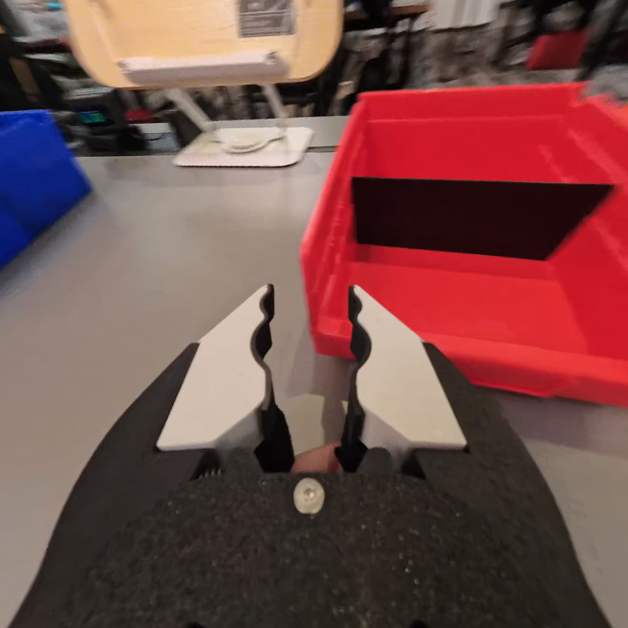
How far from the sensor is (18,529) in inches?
6.17

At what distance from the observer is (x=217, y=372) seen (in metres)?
0.081

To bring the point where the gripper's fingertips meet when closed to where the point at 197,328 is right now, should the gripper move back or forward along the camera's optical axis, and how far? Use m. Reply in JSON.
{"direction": "forward", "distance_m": 0.086}

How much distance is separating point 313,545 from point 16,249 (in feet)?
1.594

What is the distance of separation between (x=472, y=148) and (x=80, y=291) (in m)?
0.464

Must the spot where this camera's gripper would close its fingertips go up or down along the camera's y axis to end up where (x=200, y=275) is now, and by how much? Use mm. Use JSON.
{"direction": "up", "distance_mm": 25}

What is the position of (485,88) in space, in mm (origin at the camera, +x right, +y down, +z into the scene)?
(174, -229, 268)

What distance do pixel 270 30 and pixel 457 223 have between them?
323 mm

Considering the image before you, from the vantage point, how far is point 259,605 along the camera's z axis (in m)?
0.038

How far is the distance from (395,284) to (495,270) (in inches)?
3.75

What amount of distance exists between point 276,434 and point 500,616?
154mm

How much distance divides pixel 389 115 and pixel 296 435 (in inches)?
13.57

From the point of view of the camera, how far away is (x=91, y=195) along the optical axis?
16.31 inches

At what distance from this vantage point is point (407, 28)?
5.321ft

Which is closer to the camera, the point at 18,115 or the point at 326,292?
the point at 326,292

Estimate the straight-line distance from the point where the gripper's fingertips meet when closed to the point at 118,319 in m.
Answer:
0.213

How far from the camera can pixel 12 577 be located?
144 mm

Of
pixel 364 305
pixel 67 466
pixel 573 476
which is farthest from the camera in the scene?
pixel 67 466

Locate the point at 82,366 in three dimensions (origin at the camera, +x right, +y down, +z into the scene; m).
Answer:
(-0.195, 0.045, 0.222)

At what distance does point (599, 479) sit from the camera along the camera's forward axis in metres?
0.148

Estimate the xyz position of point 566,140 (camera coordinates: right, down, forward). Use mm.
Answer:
(242, -166, 252)

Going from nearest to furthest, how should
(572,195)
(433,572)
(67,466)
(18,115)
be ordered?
(433,572), (67,466), (572,195), (18,115)

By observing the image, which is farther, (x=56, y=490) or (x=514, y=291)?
(x=514, y=291)

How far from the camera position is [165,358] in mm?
221

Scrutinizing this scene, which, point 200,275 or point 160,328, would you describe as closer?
point 160,328

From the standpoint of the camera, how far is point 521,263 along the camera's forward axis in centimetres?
25.2

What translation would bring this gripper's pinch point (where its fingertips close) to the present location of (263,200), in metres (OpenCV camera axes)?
(-0.070, -0.144, 0.215)
